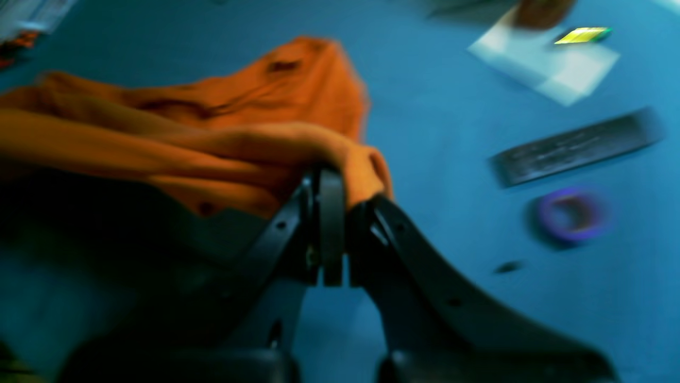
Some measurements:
1. Depth of the spot at (562, 163) from the viewer in cm? Format: JSON
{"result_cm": 29.2}
2. Depth of the spot at (524, 340) from the viewer in cm? Format: JSON
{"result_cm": 4.6}
3. Depth of the spot at (406, 285) from the viewer in cm? Format: JSON
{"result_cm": 6.7}
